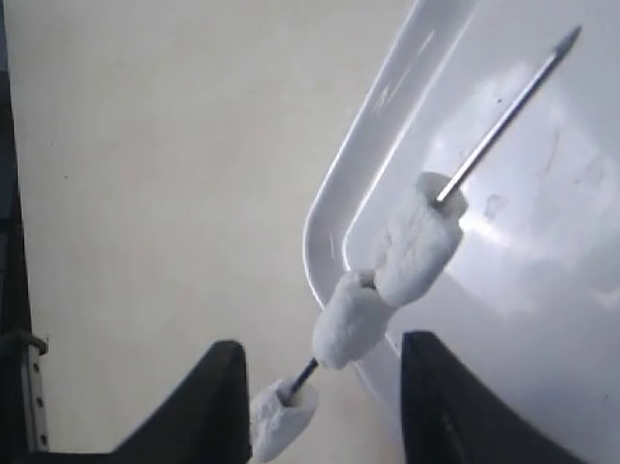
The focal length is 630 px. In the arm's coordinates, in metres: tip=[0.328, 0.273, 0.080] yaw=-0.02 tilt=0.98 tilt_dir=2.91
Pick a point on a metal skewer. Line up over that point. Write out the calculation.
Metal skewer: pixel (569, 40)
Where the gripper would land: (610, 307)
Offset right in the image: about -0.021 m
Offset up in the image: about 0.073 m
Image right, in the arm's axes = (cos(yaw), sin(yaw)) = (cos(-0.02), sin(-0.02)) = (1.000, -0.020)
Image up, in the arm's axes = (-sin(yaw), cos(yaw)) = (0.020, 1.000)
Move = offset right * image right + offset up * image up = -0.021 * (1.000, -0.020) + 0.073 * (0.020, 1.000) = (-0.020, 0.073) m
New position = tip + move = (0.328, 0.273) + (-0.020, 0.073) = (0.308, 0.346) m
Distance to move = sqrt((-0.020)^2 + 0.073^2) = 0.076 m
Lined up to begin with (within 0.02 m)? 0.076 >= 0.02, so no
